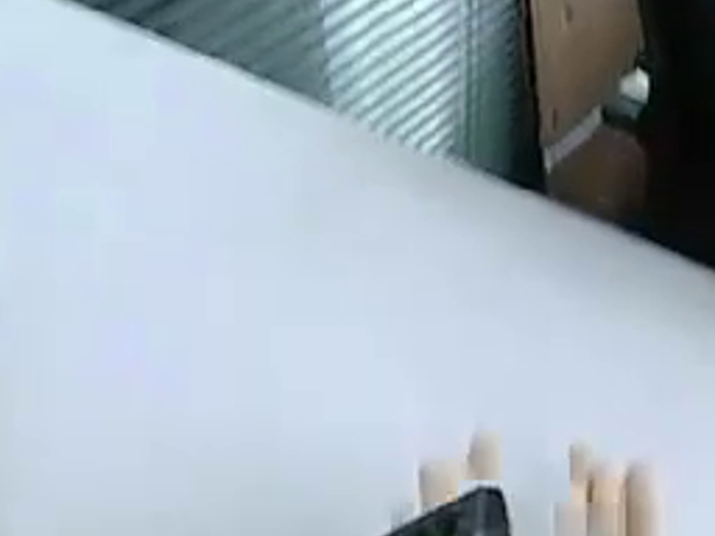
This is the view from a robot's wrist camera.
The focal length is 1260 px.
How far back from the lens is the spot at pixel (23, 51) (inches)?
~24.5in
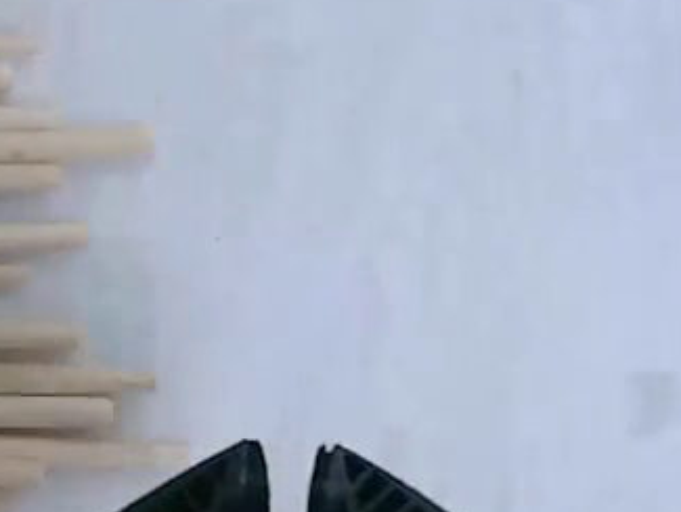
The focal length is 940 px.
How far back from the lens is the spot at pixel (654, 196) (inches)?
~7.6in
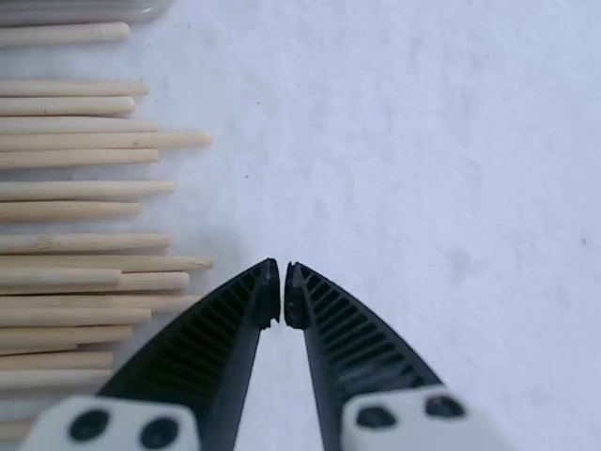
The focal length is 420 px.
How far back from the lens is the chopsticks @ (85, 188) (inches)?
~5.7in
